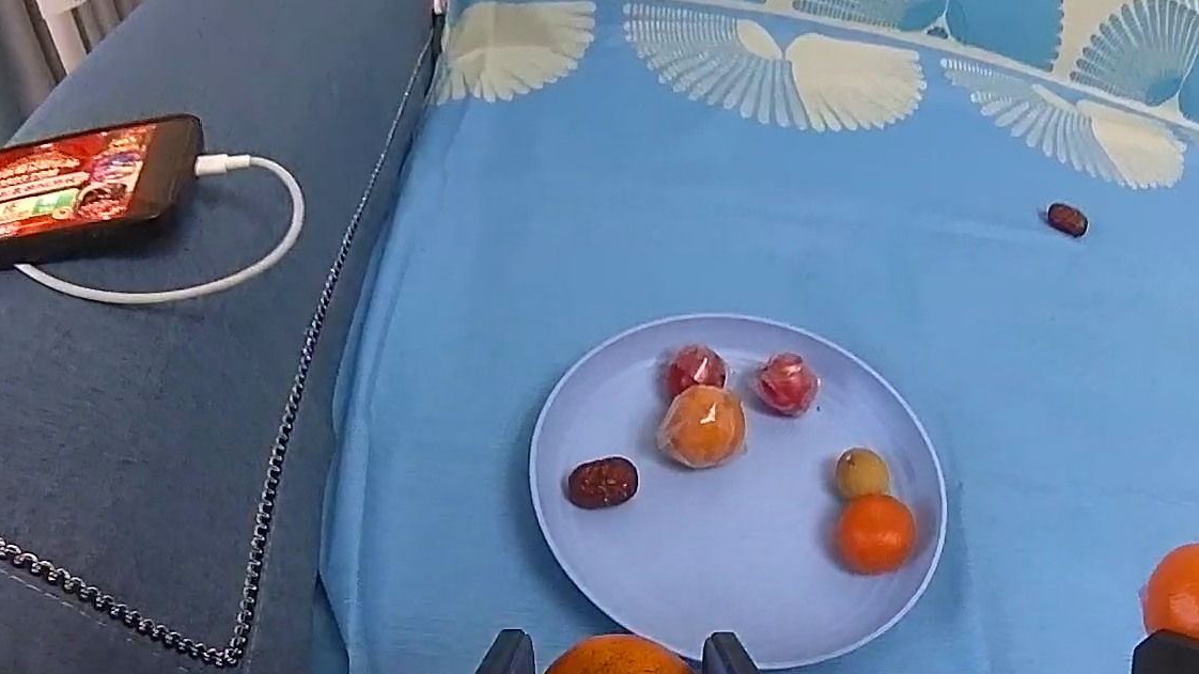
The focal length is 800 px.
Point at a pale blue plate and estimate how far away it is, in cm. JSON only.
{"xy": [726, 546], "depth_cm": 36.9}
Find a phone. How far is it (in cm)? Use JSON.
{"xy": [25, 204], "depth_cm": 24.1}
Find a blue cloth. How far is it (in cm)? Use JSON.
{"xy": [1081, 392], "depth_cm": 44.2}
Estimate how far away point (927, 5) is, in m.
0.618
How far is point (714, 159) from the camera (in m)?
0.550
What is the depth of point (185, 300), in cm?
27.0
